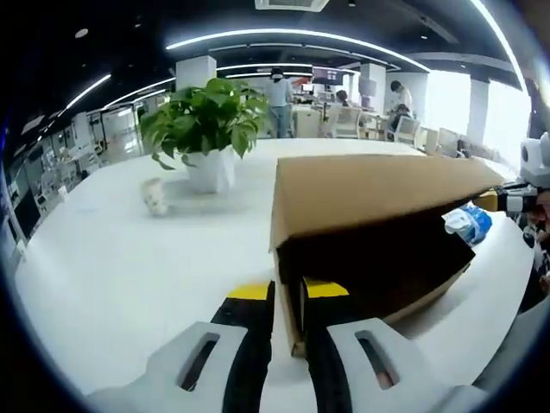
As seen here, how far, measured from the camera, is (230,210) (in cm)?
42.8

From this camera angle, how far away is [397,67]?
375.8cm

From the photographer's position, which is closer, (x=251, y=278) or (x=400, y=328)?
(x=400, y=328)

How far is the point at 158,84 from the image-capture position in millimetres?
3855

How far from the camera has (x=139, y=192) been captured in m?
0.530

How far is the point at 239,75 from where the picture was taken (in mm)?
5093

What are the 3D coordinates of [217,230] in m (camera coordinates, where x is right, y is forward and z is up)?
(-0.121, 0.369, -0.050)

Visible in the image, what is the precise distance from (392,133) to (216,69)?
5.388 m

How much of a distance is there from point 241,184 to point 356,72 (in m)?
6.971

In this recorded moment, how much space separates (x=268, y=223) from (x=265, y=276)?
0.427ft

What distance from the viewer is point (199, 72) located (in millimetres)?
3805

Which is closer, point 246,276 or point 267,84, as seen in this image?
point 246,276

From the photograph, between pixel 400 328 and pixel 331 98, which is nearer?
pixel 400 328

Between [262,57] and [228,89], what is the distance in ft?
20.887

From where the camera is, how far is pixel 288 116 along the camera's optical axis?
8.611 feet

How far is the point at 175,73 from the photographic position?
380.3 centimetres

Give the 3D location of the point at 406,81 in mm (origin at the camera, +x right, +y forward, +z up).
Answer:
(4282, 3762, 4077)
